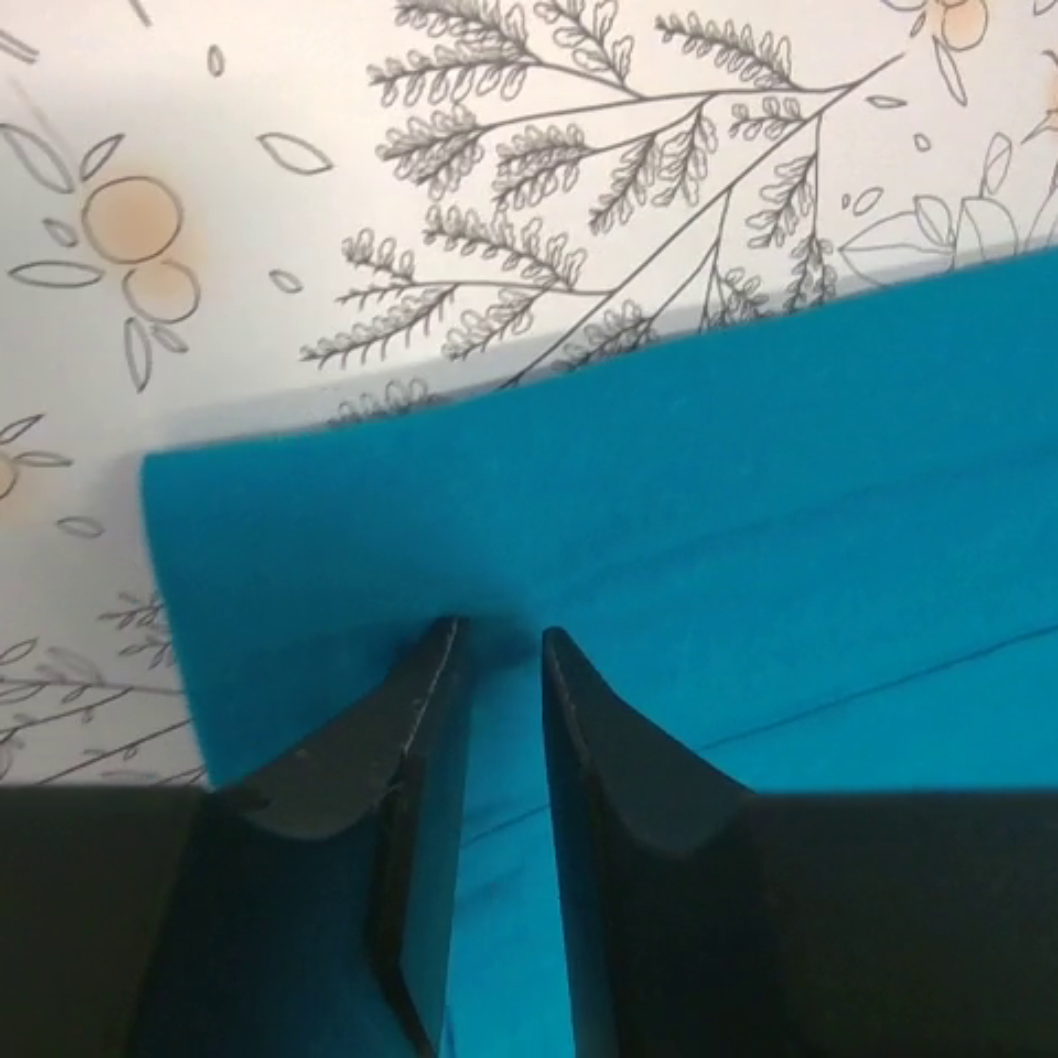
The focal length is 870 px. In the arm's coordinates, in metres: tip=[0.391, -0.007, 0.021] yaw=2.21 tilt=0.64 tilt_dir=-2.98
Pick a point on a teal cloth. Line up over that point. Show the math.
Teal cloth: pixel (900, 538)
Where the gripper would land: (491, 631)
Gap right in the picture ≈ 0.087 m
Gap up in the picture ≈ 0.008 m
Picture right, in the arm's axes = (cos(yaw), sin(yaw)) = (cos(2.21), sin(2.21)) = (-0.597, 0.803)
Picture up, in the arm's axes = (-sin(yaw), cos(yaw)) = (-0.803, -0.597)
Move = gap right × picture right + gap up × picture up = 0.087 × (-0.597, 0.803) + 0.008 × (-0.803, -0.597) = (-0.058, 0.065) m
Goal = tip + move = (0.391, -0.007) + (-0.058, 0.065) = (0.333, 0.058) m
Length of the move = √((-0.058)² + 0.065²) = 0.087 m
Lined up to begin with (within 0.02 m)? 0.087 ≥ 0.02, so no
